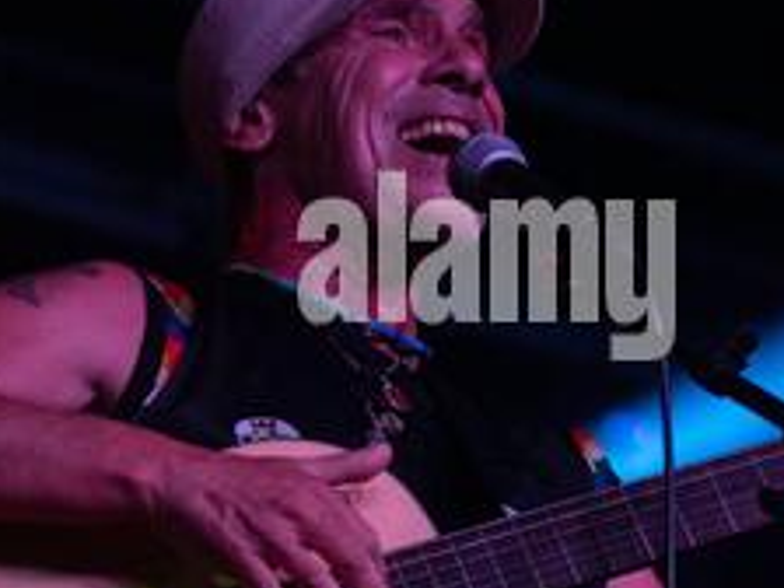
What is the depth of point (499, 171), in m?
2.87
